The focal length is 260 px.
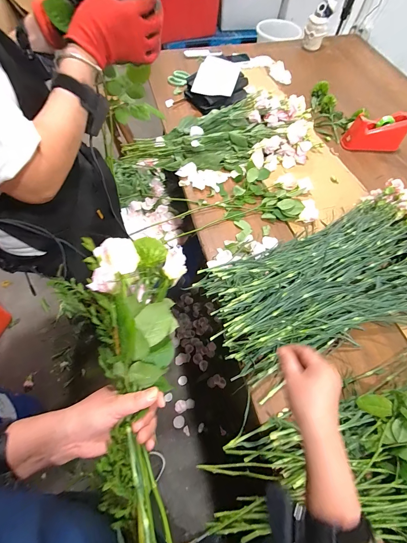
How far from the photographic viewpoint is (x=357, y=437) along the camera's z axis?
1.637 ft

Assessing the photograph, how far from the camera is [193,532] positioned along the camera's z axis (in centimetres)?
107.5

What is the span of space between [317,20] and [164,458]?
2.18m

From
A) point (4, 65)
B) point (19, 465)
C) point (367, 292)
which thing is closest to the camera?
point (19, 465)

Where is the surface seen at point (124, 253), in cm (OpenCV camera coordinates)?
(-11.3, -2.6, 37.4)

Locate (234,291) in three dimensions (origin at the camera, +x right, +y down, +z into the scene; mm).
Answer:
(72, 44, 599)

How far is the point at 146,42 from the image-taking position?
44.1 centimetres

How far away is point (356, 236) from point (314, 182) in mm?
288

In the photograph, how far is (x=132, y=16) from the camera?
388 mm

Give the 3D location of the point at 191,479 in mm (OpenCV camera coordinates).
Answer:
(-50, 876, 1128)

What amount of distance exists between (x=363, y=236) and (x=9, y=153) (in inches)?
28.98

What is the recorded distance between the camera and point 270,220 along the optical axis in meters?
0.78

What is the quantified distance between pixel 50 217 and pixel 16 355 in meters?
1.16

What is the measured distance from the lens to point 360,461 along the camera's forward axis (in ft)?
1.57

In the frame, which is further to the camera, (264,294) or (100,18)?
(264,294)

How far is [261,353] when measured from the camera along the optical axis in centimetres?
58.2

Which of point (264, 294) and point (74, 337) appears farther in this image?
point (74, 337)

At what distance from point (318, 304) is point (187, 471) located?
1.01 metres

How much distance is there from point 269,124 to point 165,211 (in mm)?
491

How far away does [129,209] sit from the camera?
103.7 cm

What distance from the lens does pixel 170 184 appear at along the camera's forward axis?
1160 millimetres

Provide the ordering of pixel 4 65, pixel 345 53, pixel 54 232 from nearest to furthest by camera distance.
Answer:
pixel 4 65, pixel 54 232, pixel 345 53
